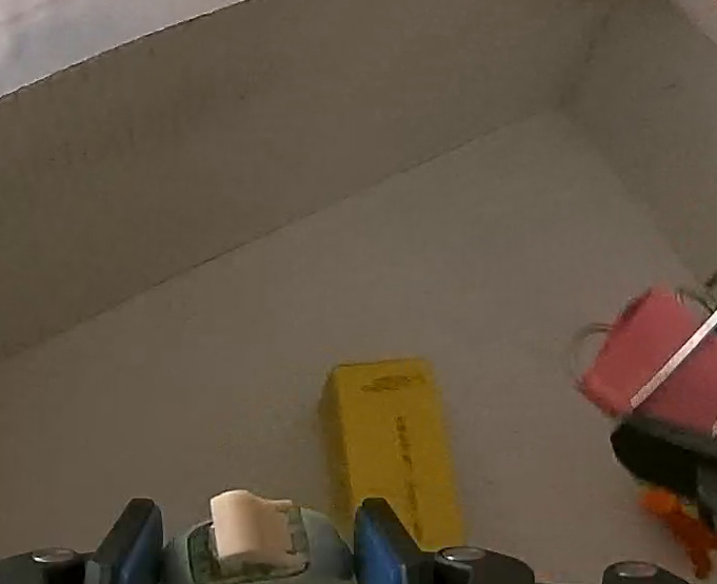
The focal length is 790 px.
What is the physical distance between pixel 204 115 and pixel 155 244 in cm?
5.0

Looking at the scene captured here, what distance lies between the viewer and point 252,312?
25.3 cm

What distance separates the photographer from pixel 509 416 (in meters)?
0.251

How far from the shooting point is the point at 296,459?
233 mm

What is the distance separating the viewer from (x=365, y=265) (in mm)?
268

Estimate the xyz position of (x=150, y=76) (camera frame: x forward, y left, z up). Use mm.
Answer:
(178, 49, 52)

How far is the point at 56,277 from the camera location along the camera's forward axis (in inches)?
8.44

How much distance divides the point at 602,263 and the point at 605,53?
80 mm

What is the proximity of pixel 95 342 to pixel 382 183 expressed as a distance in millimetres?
116

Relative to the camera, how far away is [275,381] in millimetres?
243

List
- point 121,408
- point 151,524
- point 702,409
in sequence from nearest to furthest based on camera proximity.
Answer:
point 151,524, point 702,409, point 121,408

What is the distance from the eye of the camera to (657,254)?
0.292m

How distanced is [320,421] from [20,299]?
0.097 metres

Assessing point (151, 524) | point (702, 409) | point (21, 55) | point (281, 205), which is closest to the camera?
point (151, 524)

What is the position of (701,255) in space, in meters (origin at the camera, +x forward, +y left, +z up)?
(0.282, -0.132, 0.015)

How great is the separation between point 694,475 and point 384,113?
149mm

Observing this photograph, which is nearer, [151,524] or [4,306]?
[151,524]

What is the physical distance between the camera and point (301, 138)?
234 millimetres

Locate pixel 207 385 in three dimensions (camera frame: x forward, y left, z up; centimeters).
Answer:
(23.9, 4.6, -2.9)

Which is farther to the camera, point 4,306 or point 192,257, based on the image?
point 192,257

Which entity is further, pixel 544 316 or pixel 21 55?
pixel 21 55

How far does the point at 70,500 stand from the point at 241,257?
98 millimetres

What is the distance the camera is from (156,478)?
222mm
